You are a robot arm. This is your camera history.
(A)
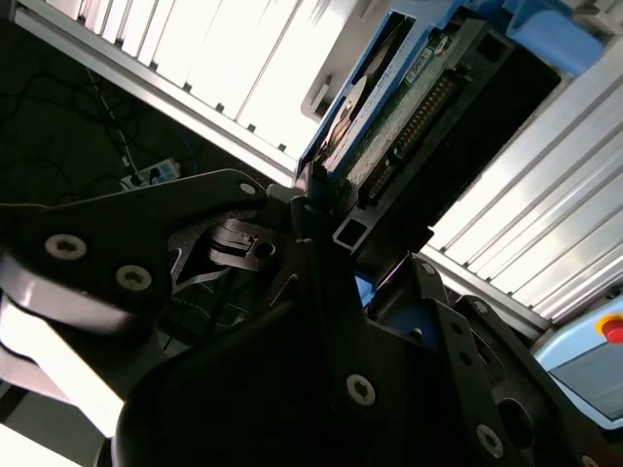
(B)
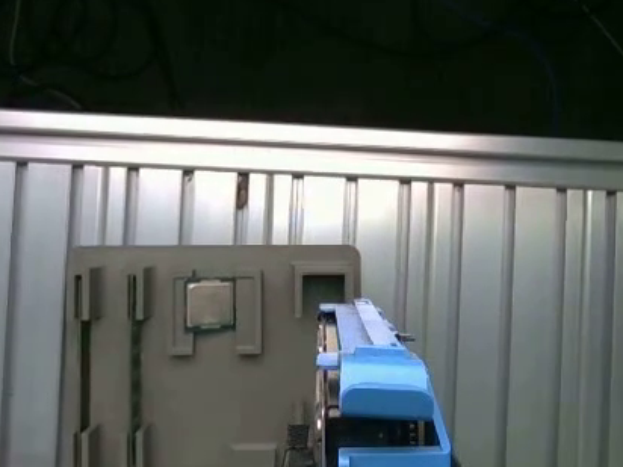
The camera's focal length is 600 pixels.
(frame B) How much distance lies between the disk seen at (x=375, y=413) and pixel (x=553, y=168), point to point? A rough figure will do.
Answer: 37 centimetres
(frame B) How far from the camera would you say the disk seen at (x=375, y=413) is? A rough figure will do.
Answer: 12 centimetres
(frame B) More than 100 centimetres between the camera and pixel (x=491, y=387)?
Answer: no
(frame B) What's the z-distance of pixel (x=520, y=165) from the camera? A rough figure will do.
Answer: 44 centimetres
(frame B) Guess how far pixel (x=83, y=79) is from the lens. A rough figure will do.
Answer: 122 centimetres
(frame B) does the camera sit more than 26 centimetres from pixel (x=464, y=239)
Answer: yes
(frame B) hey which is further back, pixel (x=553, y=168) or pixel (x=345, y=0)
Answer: pixel (x=345, y=0)
